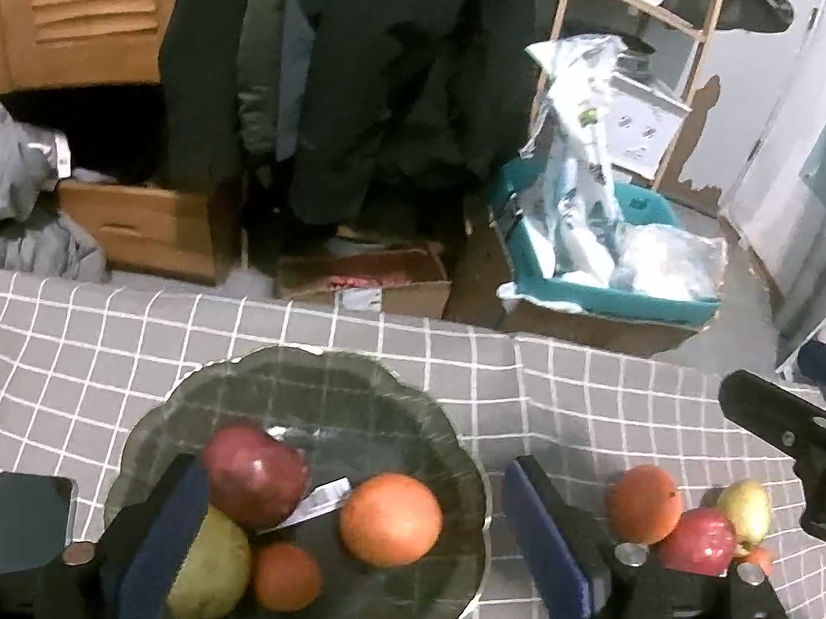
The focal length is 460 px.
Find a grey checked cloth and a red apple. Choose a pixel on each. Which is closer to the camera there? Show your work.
Grey checked cloth: pixel (37, 376), depth ~ 33.4 cm
Red apple: pixel (258, 475), depth ~ 26.3 cm
Depths: 26.3 < 33.4
Answer: red apple
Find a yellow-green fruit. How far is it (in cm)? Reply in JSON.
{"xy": [212, 580], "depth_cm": 22.3}
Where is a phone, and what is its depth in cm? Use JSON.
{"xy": [32, 516], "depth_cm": 26.2}
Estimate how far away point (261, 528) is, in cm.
27.3
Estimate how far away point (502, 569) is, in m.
0.277
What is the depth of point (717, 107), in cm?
117.0
